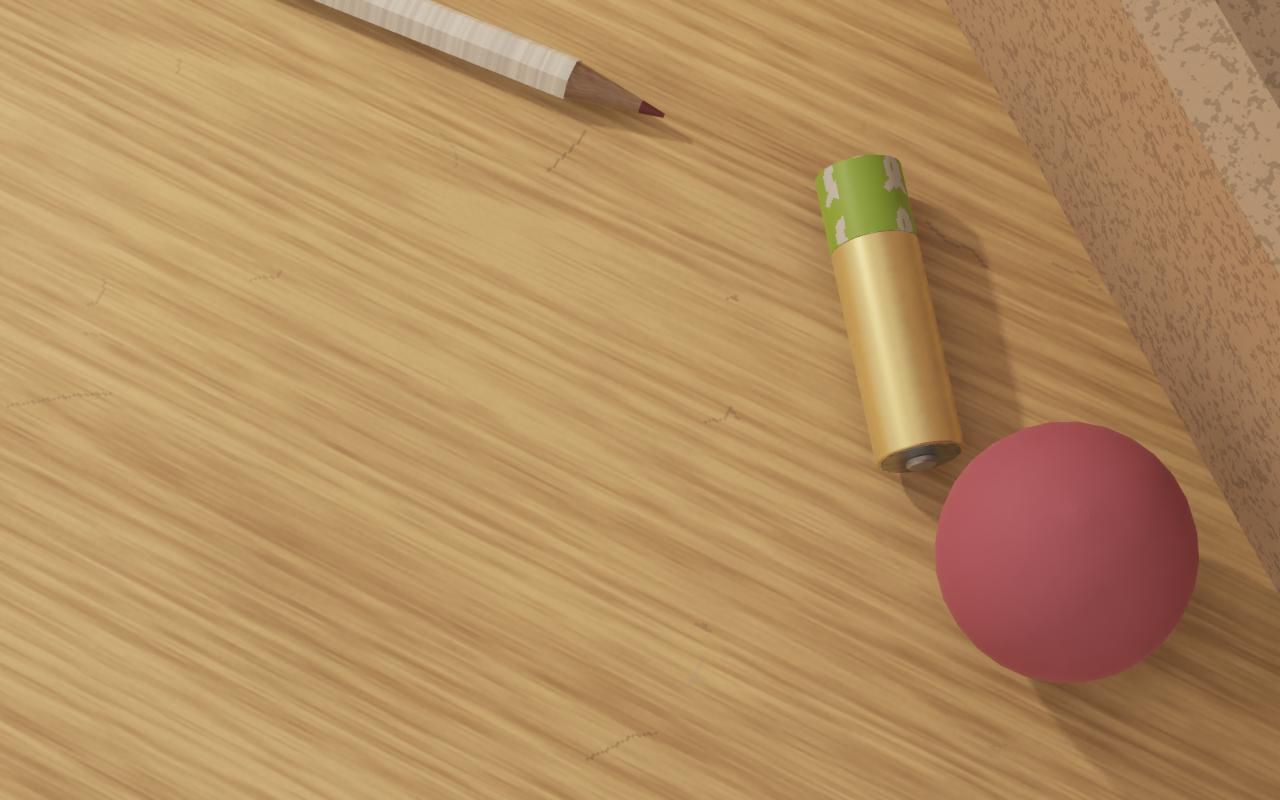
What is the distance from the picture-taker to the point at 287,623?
502mm

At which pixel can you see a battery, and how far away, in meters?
(889, 314), 0.503 meters

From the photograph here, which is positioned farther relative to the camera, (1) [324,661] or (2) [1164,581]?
(1) [324,661]

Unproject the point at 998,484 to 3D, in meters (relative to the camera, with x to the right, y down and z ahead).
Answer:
(0.053, 0.013, 0.472)

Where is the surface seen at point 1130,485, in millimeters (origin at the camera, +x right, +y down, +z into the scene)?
(72, 13, 469)

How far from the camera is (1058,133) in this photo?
0.508 meters

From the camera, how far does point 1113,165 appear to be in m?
0.489

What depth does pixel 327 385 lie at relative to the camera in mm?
515

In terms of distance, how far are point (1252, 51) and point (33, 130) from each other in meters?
0.203

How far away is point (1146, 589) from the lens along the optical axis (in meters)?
0.468

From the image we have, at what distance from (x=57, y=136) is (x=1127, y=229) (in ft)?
0.580

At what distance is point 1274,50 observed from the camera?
1.739 feet

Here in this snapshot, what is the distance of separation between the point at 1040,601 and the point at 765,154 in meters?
0.100

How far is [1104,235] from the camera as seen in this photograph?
1.668 ft

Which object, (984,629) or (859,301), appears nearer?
(984,629)

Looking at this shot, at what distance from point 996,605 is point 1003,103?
100mm

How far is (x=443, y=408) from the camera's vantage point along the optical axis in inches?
20.22

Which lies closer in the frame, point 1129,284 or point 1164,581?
point 1164,581
